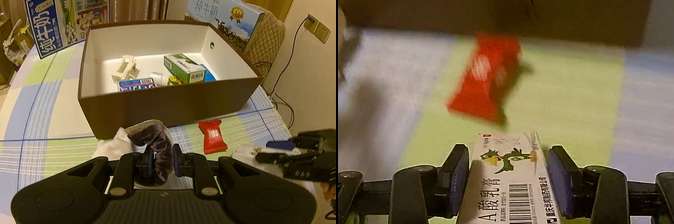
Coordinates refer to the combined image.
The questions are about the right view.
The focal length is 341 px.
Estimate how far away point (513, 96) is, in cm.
26.5
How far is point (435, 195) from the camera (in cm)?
9.5
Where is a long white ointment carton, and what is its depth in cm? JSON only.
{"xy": [509, 190], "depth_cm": 11.1}
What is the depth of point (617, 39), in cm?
26.1
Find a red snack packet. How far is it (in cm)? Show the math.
Position in the image: (487, 83)
Endpoints: (471, 115), (499, 36)
Size in the image = sqrt((499 - 471)**2 + (115 - 36)**2) = 84 px
True size ~ 6.5 cm
Distance from the camera = focal length * true size / size in the image = 341 * 6.5 / 84 = 26.4 cm
